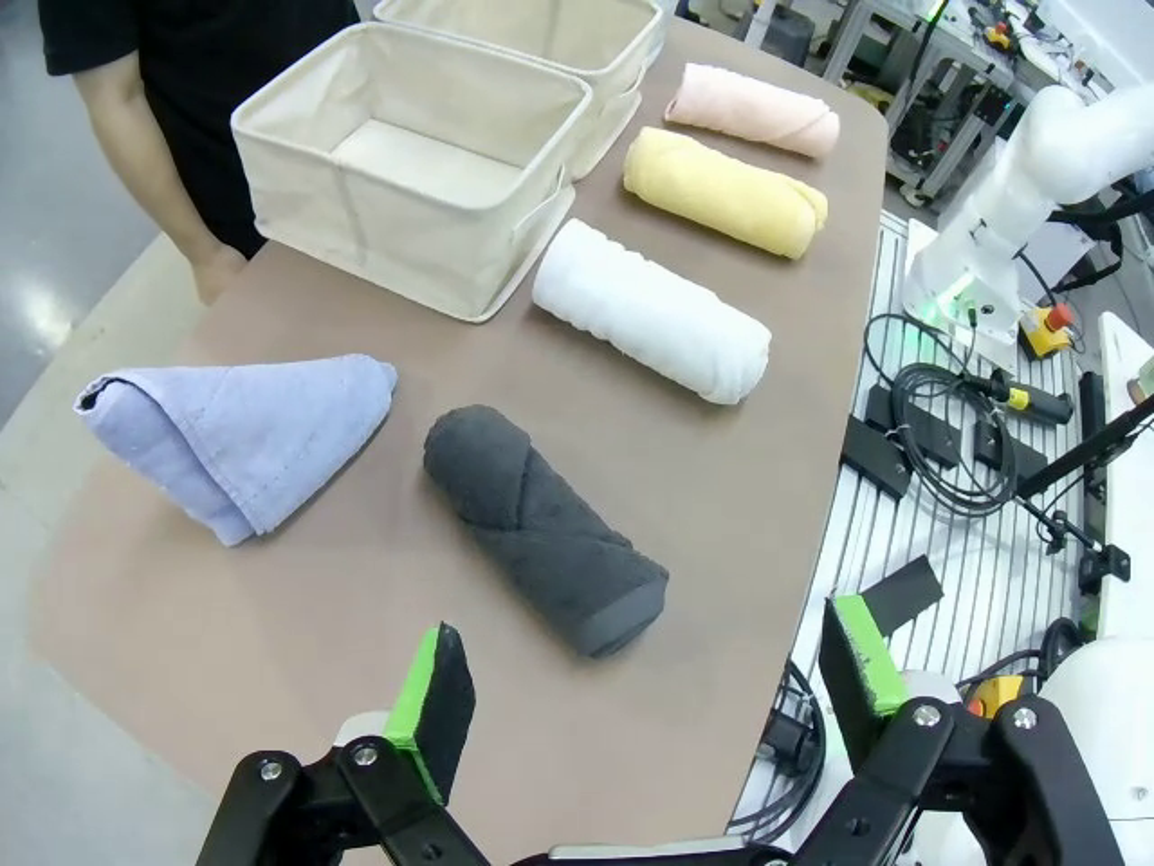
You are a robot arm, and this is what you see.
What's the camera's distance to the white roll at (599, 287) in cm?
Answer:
54.1
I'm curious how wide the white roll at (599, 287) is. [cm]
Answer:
8.0
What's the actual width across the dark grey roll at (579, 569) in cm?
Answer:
7.1
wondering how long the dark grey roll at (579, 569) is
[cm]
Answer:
20.6
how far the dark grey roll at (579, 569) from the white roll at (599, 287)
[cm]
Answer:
24.3
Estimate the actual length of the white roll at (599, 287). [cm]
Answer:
21.2
